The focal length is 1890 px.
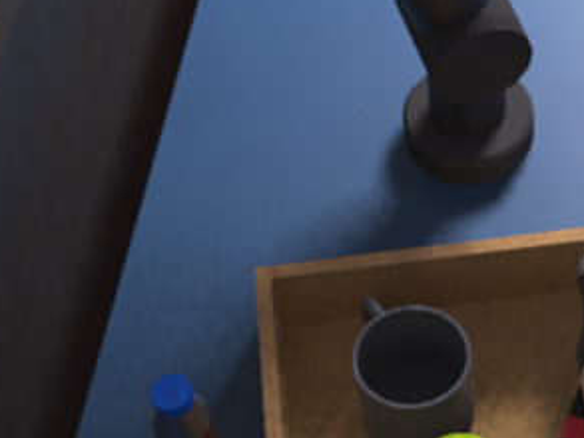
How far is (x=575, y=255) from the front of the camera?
1497mm

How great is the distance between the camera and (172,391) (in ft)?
4.564

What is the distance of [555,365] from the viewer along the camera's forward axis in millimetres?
1501

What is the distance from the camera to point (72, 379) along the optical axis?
172.5 cm

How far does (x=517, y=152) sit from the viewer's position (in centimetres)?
159.7

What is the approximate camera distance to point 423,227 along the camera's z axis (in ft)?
5.231

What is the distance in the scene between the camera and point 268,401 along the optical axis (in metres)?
1.429
